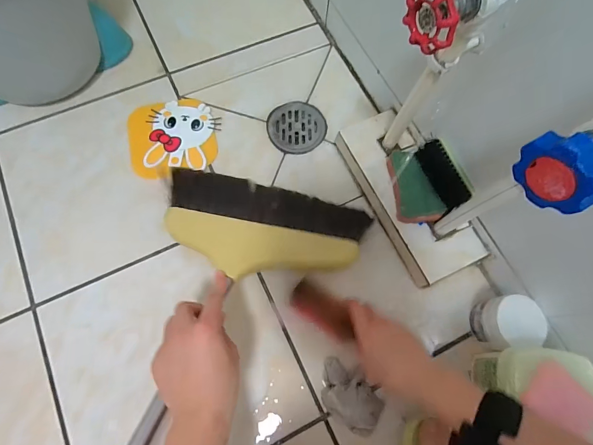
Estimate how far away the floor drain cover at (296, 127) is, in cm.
58.2
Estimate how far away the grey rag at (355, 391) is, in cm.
43.6
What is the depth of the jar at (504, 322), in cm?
44.4
